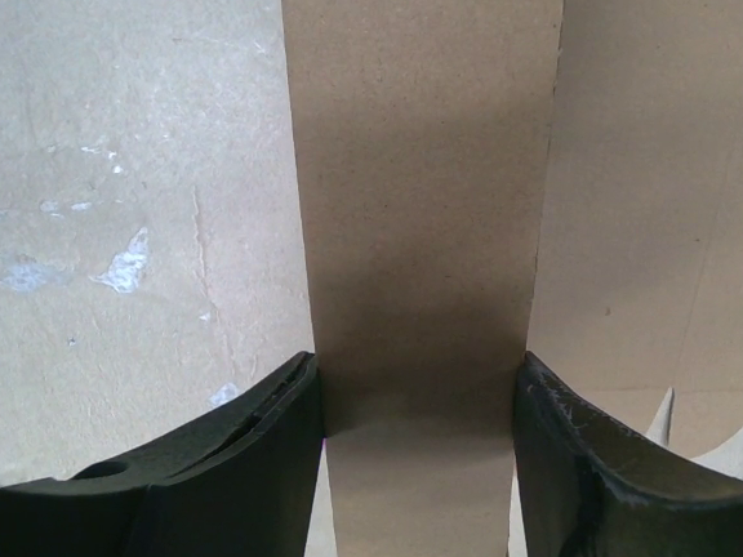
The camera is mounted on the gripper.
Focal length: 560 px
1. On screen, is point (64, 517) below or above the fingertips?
below
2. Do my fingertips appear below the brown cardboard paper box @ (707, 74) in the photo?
yes
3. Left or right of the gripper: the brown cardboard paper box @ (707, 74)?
right
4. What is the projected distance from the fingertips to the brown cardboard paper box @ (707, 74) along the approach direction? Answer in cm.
11.1 centimetres
